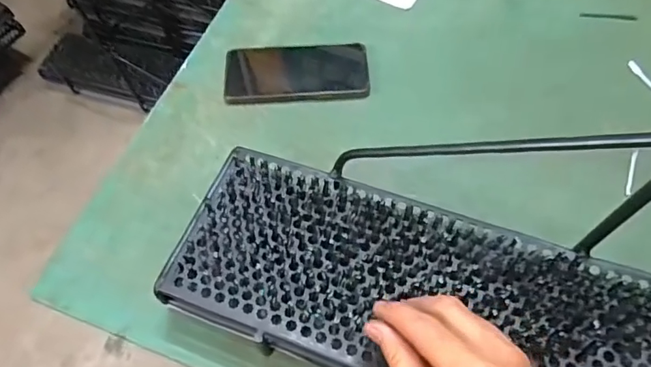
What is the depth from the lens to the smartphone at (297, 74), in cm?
55.9
